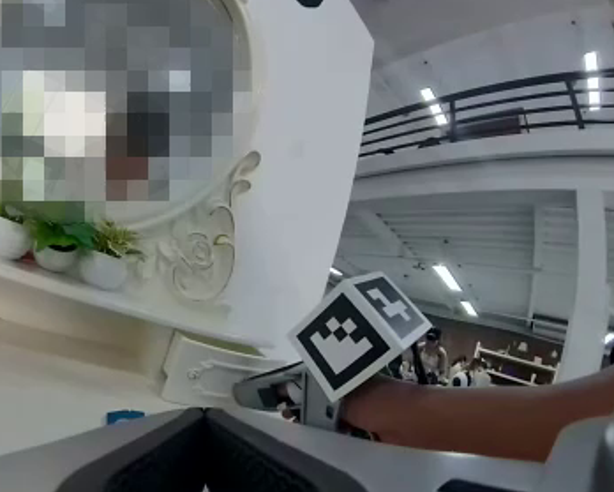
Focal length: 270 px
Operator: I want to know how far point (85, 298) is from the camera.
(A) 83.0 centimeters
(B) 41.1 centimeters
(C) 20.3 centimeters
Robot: C
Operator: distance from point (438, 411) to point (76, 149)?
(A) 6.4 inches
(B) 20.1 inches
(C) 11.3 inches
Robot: B
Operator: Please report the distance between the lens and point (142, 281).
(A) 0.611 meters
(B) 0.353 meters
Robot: B
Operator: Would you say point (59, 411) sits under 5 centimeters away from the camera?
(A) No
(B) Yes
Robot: A
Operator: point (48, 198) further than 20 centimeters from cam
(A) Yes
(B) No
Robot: A
